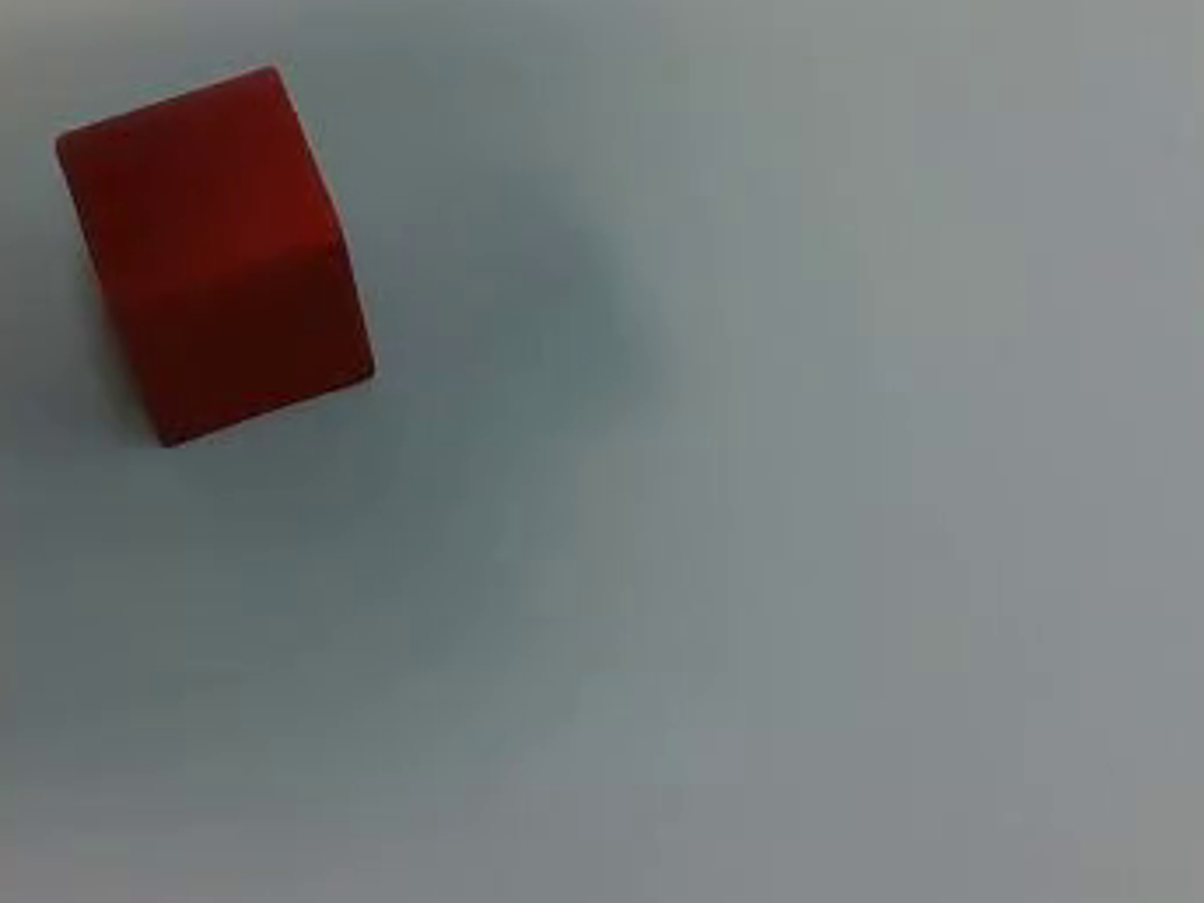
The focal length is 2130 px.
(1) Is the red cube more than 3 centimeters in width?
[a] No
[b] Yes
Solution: [b]
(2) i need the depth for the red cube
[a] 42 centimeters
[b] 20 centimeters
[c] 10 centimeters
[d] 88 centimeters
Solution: [a]
